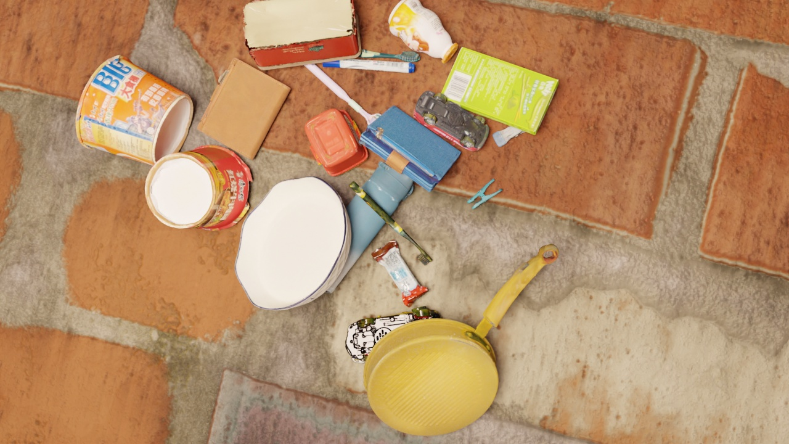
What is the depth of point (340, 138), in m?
0.820
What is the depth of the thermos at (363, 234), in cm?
86.6
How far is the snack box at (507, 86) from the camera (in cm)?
85.1
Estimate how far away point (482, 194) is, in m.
0.866
